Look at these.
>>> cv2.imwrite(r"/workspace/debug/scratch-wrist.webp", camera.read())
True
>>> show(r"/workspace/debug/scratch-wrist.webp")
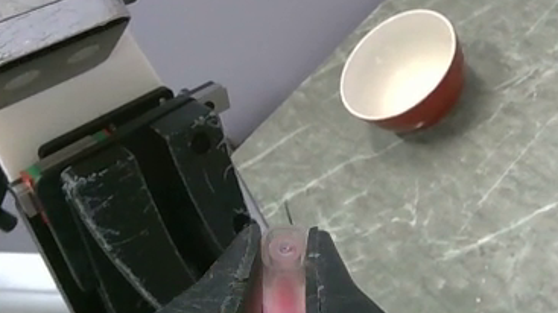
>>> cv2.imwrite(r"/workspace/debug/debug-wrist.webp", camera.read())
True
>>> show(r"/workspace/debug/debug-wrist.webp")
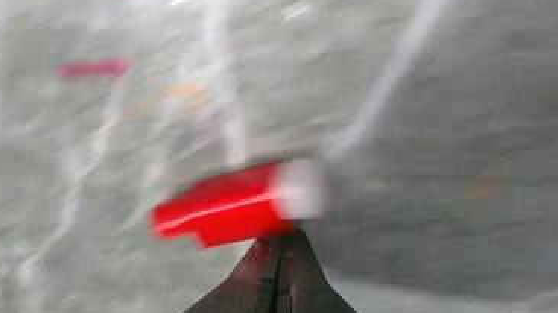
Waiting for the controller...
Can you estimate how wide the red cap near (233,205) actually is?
16 mm
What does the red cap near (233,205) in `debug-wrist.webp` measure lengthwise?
44 mm
